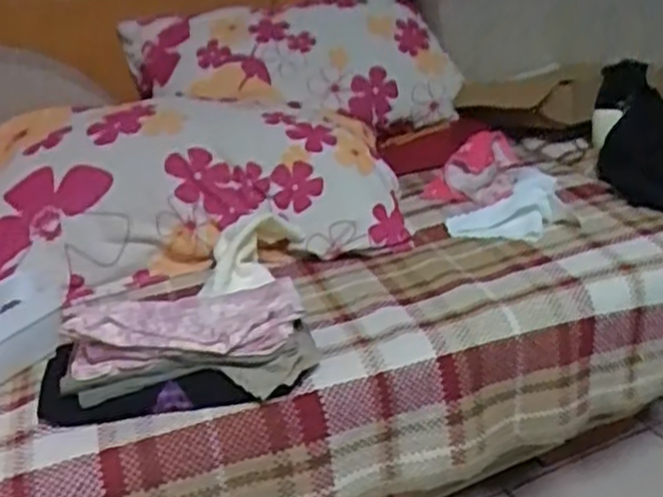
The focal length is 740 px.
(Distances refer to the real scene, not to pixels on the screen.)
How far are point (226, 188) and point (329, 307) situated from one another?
261mm

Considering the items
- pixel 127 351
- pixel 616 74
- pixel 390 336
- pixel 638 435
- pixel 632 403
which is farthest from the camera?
pixel 616 74

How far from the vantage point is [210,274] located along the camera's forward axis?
1099 millimetres

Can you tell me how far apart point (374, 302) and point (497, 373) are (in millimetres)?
195

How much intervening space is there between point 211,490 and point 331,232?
1.504 ft

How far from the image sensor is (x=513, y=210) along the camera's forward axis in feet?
3.794

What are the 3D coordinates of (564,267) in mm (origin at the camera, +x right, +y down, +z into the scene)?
(329, 28, 1035)

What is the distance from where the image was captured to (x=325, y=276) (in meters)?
1.105

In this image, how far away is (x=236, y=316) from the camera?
881 mm

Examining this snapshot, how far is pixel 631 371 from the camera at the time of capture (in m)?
1.026

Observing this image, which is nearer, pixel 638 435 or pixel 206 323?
pixel 206 323

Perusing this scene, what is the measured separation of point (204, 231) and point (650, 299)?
0.651 m

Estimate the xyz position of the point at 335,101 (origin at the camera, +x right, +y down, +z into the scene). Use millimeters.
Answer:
(9, -285, 1439)

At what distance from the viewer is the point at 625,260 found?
104.4 cm

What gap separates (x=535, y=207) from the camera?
113.8 centimetres

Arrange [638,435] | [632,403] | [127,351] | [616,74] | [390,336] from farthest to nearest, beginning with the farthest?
[616,74] > [638,435] > [632,403] > [390,336] > [127,351]

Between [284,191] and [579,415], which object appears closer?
[579,415]

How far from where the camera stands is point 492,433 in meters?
0.931

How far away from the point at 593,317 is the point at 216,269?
0.531m

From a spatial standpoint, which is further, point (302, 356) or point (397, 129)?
point (397, 129)

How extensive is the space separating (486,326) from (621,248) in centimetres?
28.1

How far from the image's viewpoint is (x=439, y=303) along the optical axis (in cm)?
99.0

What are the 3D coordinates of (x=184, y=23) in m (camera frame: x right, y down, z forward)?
(-0.277, -0.424, 1.414)
